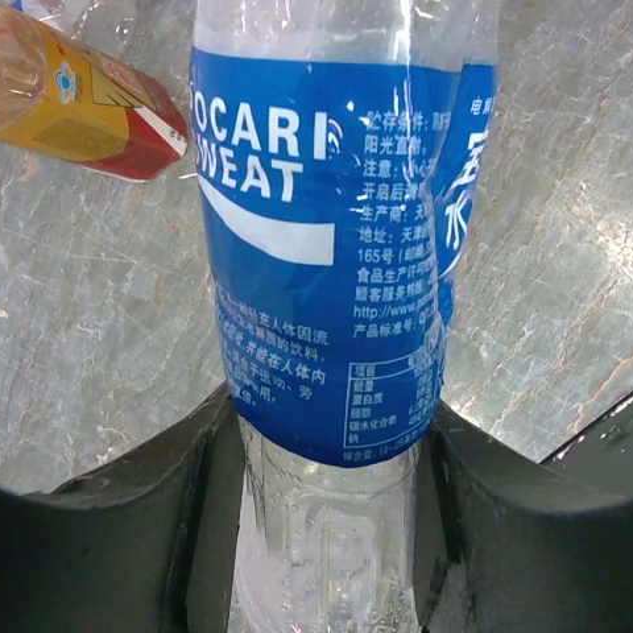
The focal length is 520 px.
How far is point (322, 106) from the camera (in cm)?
6.9
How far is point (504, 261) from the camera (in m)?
0.35
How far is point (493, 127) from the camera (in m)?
0.34
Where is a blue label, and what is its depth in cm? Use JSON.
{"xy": [317, 152], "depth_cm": 7.2}
